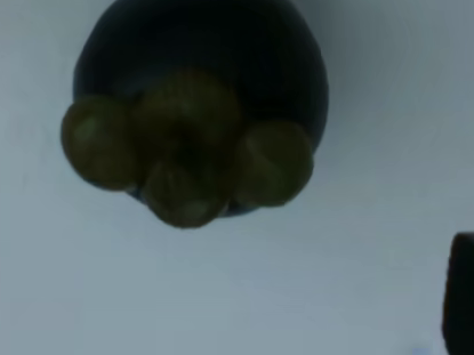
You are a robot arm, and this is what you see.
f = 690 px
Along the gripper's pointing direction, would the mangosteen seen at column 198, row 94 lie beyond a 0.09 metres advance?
No.
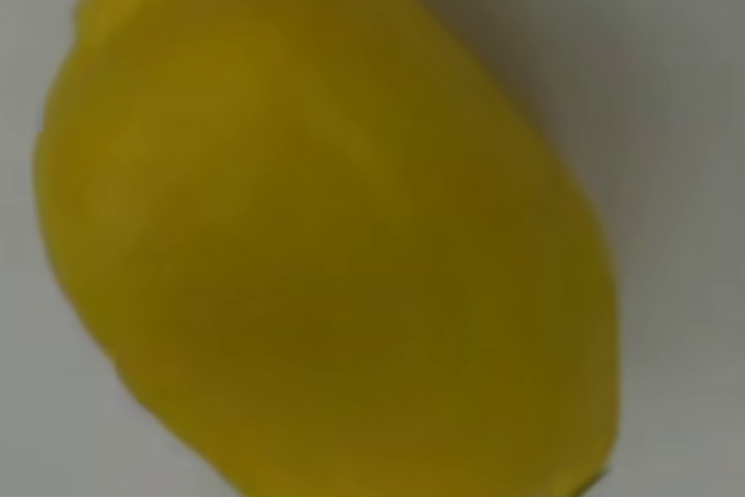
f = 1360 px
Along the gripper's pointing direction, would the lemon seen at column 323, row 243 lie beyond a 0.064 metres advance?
No.
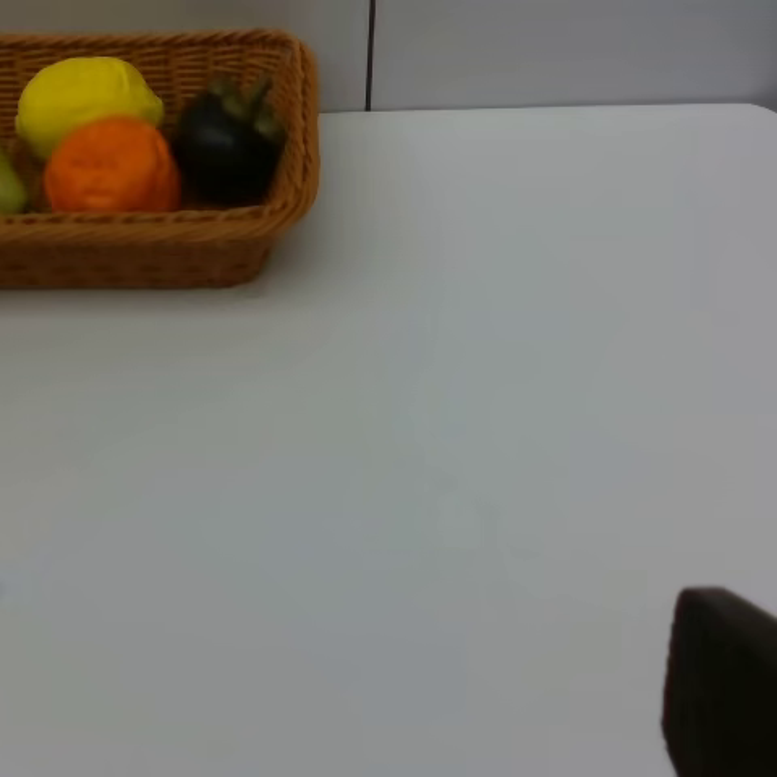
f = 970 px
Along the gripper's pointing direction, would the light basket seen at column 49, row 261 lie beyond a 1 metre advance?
No.
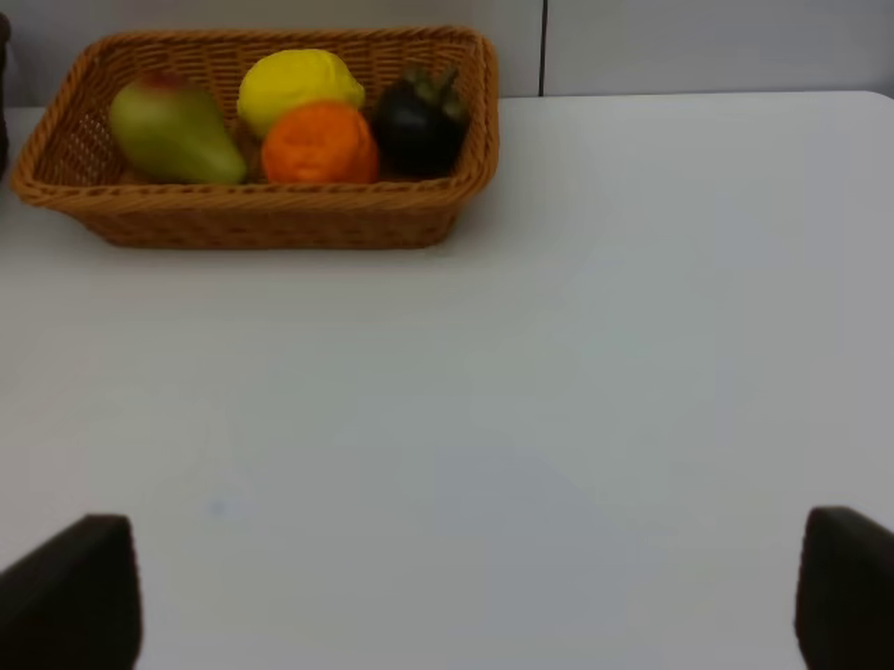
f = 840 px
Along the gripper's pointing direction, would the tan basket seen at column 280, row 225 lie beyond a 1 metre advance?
No.
